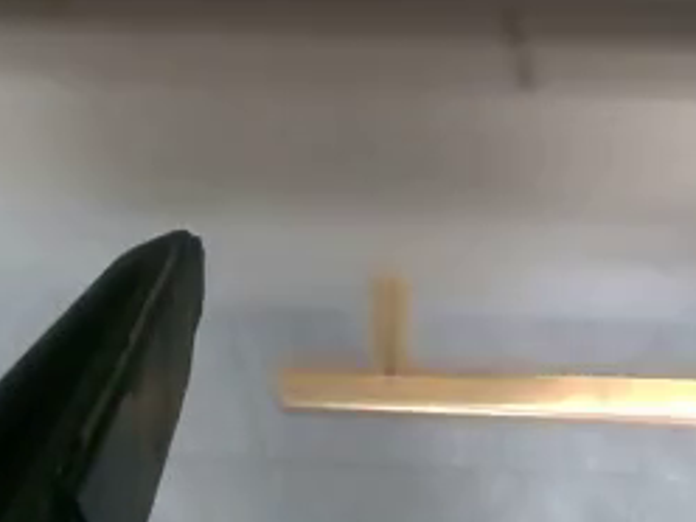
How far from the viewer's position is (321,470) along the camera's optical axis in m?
0.300

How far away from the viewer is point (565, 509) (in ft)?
0.940

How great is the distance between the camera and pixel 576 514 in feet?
0.938

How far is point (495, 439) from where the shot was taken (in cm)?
29.2

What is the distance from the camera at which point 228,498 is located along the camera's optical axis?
304mm

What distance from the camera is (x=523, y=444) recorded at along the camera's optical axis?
0.290 metres

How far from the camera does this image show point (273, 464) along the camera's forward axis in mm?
303

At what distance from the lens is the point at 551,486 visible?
288 millimetres

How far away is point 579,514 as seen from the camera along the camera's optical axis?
0.937 ft

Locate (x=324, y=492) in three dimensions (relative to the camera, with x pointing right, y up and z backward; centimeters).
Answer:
(-0.7, -7.5, -29.9)
